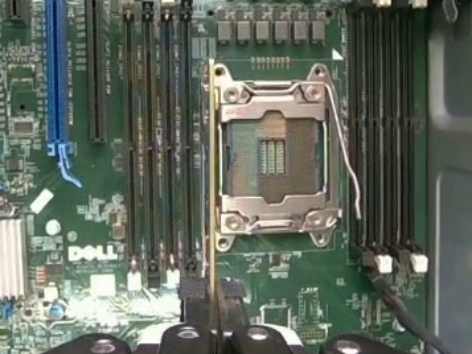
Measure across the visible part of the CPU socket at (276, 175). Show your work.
Real size ≈ 8.4 cm
Edges: (273, 81), (279, 233)
Apparent size = √((279 − 273)² + (233 − 81)²) = 152 px
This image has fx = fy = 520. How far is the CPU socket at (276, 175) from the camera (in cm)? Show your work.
Depth = focal length × real size ÷ apparent size = 520 × 8.4 ÷ 152 = 28.7 cm
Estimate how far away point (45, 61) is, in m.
0.279
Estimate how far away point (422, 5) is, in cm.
27.6
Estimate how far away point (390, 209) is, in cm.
29.2
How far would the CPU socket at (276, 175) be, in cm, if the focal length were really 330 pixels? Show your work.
Depth = focal length × real size ÷ apparent size = 330 × 8.4 ÷ 152 = 18.2 cm
